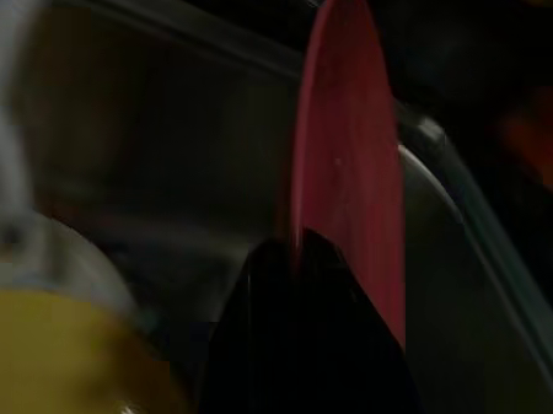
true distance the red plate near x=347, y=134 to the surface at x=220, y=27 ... 115mm
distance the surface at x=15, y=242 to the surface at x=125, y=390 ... 124mm
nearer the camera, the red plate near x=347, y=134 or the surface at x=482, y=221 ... the red plate near x=347, y=134
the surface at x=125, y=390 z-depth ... 292mm
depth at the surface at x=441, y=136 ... 399mm
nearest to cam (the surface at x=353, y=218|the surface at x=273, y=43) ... the surface at x=353, y=218
